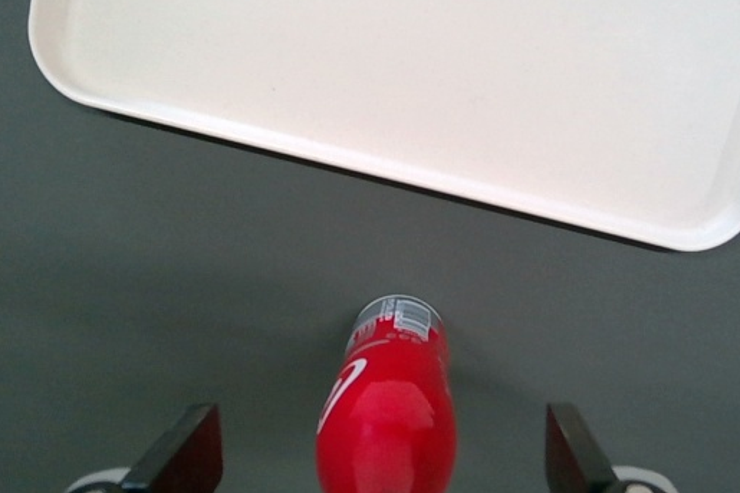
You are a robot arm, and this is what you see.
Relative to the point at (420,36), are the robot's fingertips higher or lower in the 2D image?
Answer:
lower
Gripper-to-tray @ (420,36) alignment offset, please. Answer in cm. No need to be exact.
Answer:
right: 1 centimeter, up: 13 centimeters
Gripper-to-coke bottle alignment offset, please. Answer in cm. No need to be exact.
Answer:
right: 0 centimeters, down: 2 centimeters
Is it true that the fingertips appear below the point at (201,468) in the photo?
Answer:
no
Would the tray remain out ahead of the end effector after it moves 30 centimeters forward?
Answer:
no
